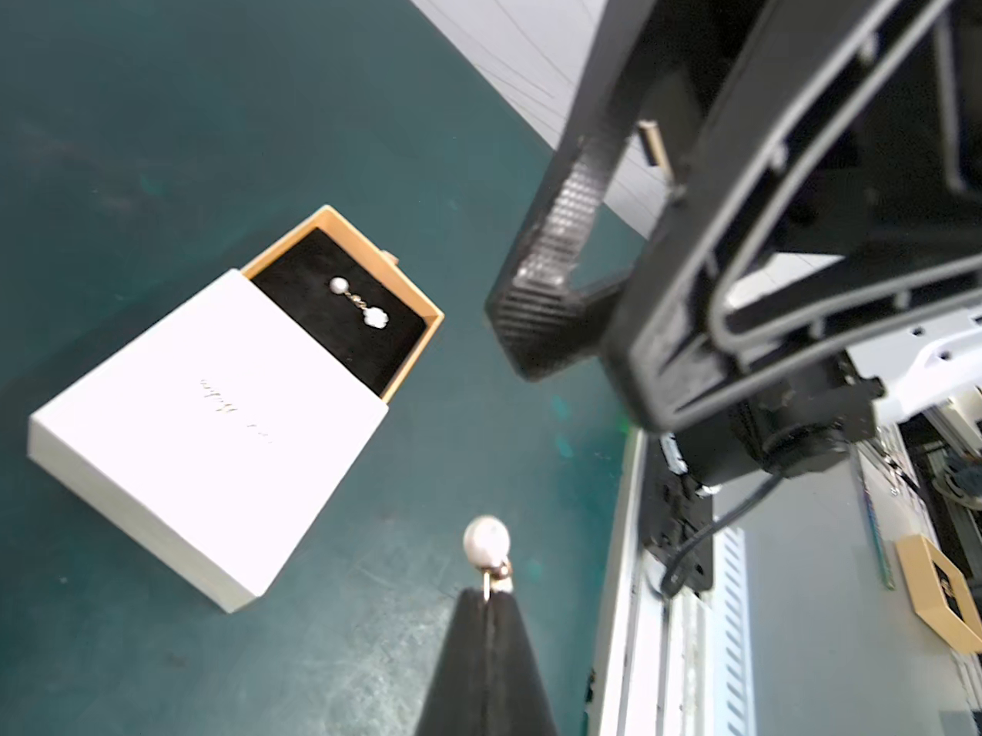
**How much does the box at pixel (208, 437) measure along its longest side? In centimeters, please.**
close to 16.7 centimeters

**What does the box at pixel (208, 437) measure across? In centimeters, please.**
Looks like 8.8 centimeters.

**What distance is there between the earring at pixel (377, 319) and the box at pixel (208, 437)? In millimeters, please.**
About 110 millimeters apart.

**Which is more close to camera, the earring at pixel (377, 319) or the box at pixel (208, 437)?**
The box.

